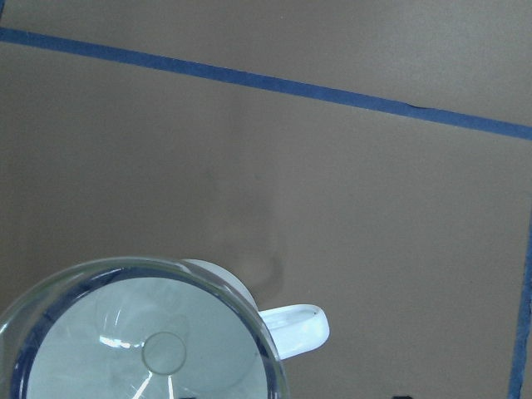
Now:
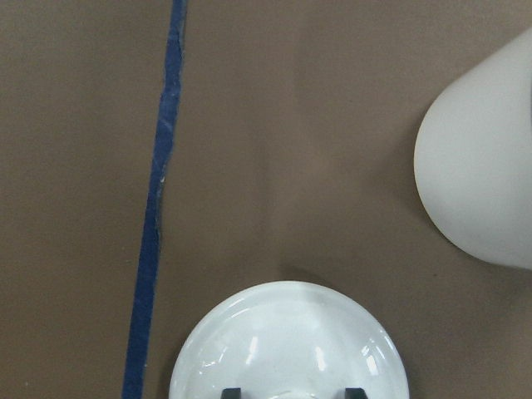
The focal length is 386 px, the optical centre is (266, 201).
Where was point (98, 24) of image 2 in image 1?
out of view
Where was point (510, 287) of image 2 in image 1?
out of view
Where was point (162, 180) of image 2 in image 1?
out of view
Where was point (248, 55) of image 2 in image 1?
out of view
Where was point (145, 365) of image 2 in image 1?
out of view
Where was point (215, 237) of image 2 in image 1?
out of view
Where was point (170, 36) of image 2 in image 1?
out of view
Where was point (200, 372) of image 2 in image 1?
out of view
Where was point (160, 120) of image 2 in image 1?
out of view
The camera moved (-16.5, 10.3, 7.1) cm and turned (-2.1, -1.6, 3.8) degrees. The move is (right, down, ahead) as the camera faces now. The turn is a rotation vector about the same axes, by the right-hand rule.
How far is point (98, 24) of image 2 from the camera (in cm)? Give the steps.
Match in image 1: out of view, so can't triangulate
Depth by eye ≈ 19.3 cm
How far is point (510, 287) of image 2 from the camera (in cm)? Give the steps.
Match in image 1: out of view, so can't triangulate
Depth by eye ≈ 18.9 cm
